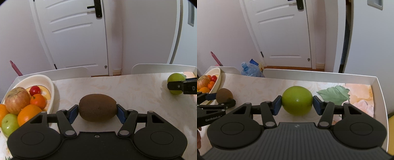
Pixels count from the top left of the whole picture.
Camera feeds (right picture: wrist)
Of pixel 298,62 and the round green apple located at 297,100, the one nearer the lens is the round green apple located at 297,100.
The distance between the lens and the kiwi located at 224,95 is 6.6 in.
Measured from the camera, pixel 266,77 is 9.1 in away.
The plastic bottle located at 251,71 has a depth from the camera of 34.1 in.
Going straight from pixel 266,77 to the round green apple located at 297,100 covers 5.7 in.
